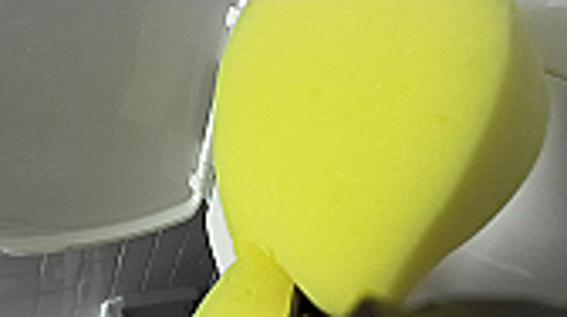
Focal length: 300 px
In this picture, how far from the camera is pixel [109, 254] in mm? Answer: Around 722 mm.
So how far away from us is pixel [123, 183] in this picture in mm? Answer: Around 322 mm.
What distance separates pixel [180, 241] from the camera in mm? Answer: Around 835 mm.
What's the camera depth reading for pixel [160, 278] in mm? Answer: Around 869 mm.
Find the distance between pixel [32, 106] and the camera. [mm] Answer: Around 265 mm.
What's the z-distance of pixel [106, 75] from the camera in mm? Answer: Around 281 mm.
